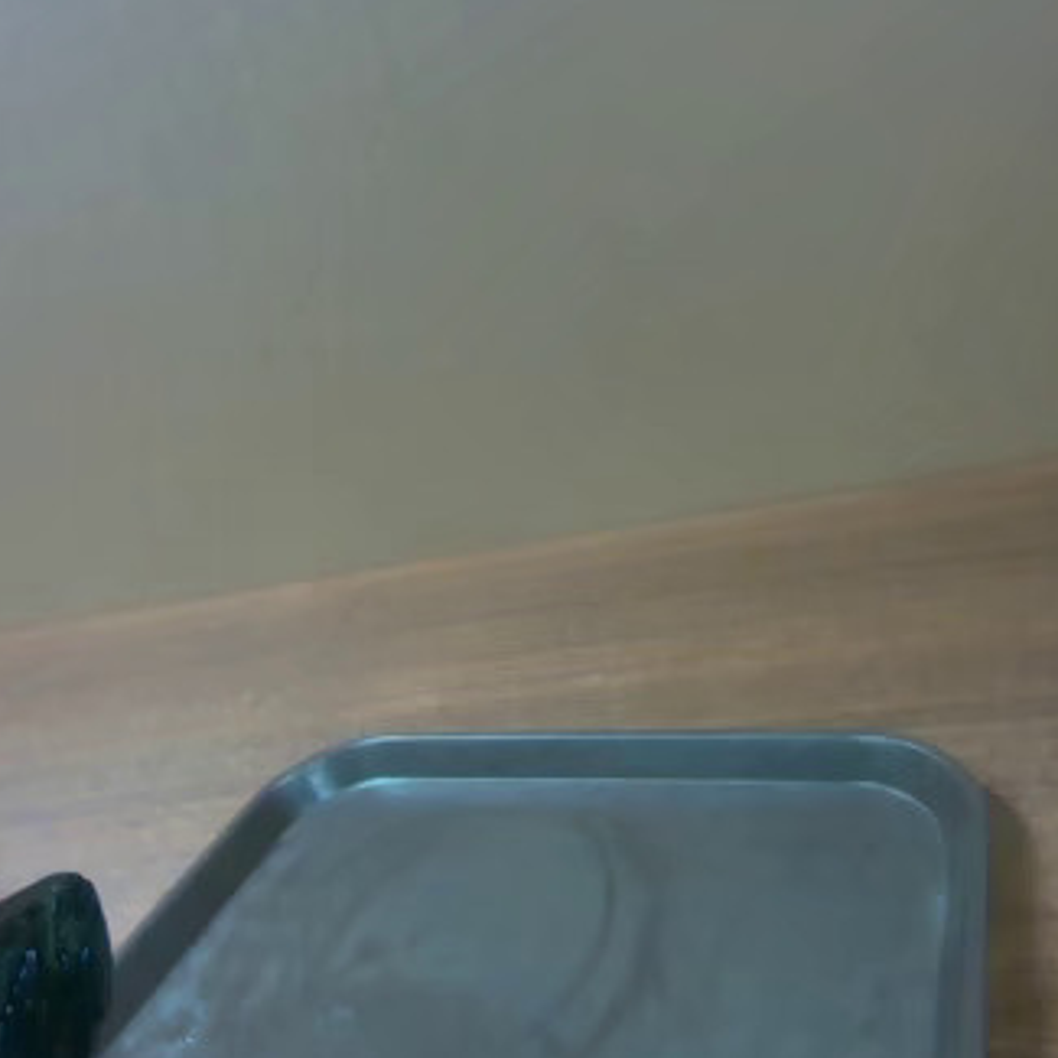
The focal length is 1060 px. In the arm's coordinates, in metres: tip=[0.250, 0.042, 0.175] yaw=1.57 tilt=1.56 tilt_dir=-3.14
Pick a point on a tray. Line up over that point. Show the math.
Tray: at (564, 932)
Spot straight below the gripper: below the image
Offset right in the image ≈ -0.067 m
Offset up in the image ≈ 0.195 m
Image right, in the arm's axes = (cos(yaw), sin(yaw)) = (cos(1.57), sin(1.57)) = (0.001, 1.000)
Image up, in the arm's axes = (-sin(yaw), cos(yaw)) = (-1.000, 0.001)
Move = offset right * image right + offset up * image up = -0.067 * (0.001, 1.000) + 0.195 * (-1.000, 0.001) = (-0.195, -0.067) m
Goal = tip + move = (0.250, 0.042) + (-0.195, -0.067) = (0.055, -0.025) m
Distance to move = sqrt((-0.195)^2 + (-0.067)^2) = 0.206 m
Already lined up (within 0.02 m)? 0.206 >= 0.02, so no
